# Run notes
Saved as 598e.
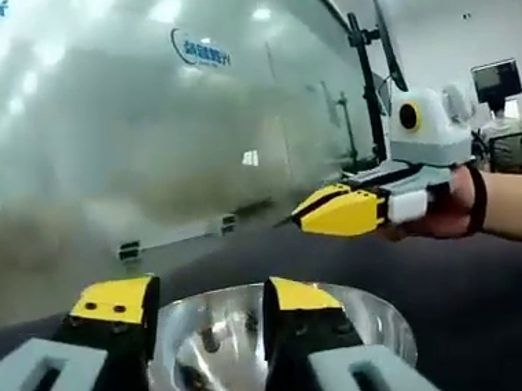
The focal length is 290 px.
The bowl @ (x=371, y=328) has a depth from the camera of 19.5 cm.
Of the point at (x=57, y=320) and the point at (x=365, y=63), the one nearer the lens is the point at (x=57, y=320).
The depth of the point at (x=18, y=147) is 33.1 cm.
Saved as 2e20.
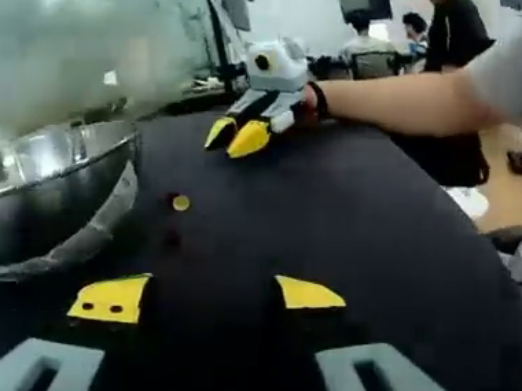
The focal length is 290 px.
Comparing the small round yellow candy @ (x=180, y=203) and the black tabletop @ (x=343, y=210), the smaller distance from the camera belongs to the black tabletop.
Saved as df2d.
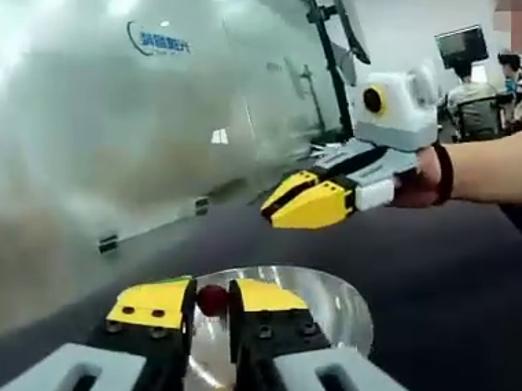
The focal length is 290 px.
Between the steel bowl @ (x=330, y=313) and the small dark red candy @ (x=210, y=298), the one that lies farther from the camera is the steel bowl.
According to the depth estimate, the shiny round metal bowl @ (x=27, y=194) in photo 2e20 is 10.0 cm from the camera.
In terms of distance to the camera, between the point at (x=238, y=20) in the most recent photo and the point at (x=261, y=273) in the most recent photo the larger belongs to the point at (x=238, y=20) in the most recent photo.
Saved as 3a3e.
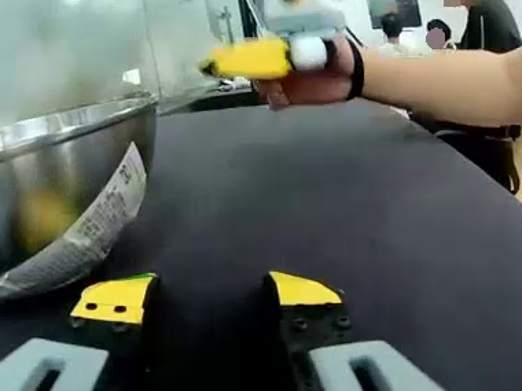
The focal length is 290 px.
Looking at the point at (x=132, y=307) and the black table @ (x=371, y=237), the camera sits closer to the point at (x=132, y=307).
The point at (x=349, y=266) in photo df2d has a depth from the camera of 42.6 cm.
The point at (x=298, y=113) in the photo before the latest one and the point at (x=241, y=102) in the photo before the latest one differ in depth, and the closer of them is the point at (x=241, y=102) in the photo before the latest one.
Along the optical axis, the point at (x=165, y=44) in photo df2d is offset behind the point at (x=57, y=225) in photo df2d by 29.0 cm.
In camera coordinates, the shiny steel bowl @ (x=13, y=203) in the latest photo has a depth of 6.5 cm.
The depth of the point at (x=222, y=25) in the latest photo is 189.4 cm.
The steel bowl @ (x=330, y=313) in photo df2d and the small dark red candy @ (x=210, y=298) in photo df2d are 14.9 cm apart.
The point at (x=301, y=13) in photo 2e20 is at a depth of 309.5 cm.
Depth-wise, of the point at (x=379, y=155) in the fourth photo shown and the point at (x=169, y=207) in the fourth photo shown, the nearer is the point at (x=169, y=207) in the fourth photo shown.
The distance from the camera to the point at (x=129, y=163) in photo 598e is 54.0 cm.
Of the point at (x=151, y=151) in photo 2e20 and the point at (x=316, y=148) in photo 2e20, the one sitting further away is the point at (x=151, y=151) in photo 2e20.
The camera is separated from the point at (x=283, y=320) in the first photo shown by 8.7 cm.
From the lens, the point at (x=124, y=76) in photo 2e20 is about 99.7 cm away.
